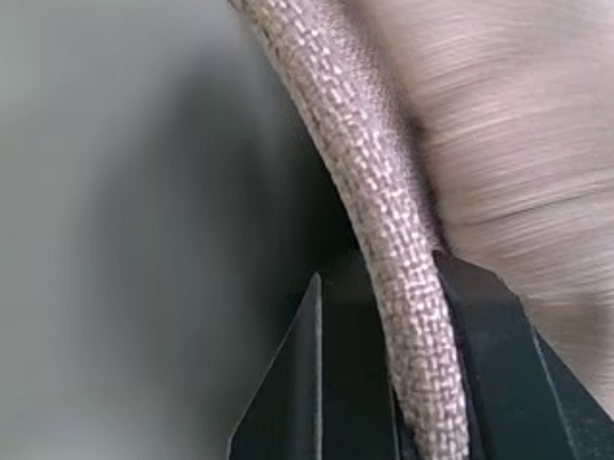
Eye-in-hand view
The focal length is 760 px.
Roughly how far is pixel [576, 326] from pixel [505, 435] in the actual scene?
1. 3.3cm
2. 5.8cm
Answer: 1
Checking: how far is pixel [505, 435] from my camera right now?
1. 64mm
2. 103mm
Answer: 1
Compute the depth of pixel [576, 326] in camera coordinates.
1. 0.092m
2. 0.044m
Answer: 1
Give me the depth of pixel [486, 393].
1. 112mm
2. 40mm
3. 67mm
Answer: 3
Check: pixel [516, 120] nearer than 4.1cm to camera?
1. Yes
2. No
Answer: 2
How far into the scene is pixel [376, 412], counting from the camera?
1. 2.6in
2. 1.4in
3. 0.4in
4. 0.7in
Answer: 1
